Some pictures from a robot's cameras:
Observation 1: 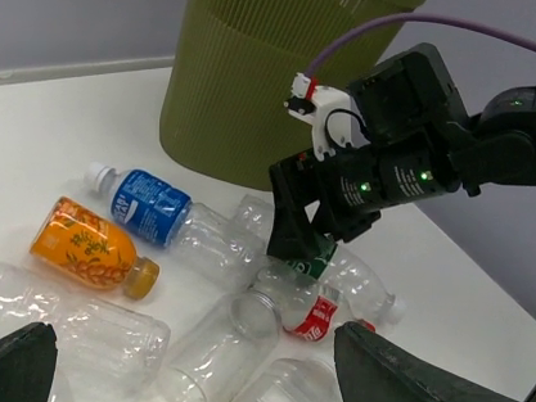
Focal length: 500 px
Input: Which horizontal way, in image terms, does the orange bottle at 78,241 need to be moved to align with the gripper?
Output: right
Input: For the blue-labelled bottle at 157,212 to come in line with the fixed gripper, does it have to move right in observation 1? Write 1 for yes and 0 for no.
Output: 1
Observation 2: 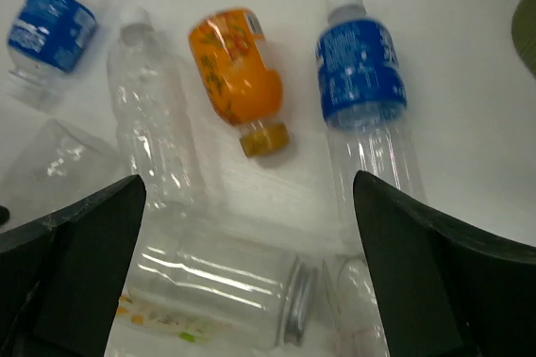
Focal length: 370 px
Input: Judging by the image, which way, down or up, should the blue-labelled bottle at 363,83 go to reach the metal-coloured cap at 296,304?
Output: down
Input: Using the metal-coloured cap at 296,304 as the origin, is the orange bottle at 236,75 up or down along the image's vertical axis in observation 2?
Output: up
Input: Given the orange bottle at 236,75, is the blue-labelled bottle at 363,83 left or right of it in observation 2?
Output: right
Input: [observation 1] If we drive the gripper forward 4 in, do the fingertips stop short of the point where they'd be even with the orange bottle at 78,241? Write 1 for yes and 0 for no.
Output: 1
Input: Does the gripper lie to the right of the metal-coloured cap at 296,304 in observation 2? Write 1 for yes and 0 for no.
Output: 0
